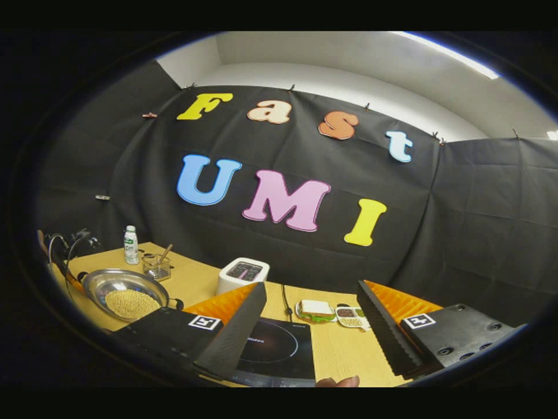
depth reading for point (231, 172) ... 85.7 cm
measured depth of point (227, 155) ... 85.6 cm
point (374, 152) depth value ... 77.5 cm
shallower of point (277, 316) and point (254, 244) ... point (277, 316)
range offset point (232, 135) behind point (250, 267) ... 27.6 cm
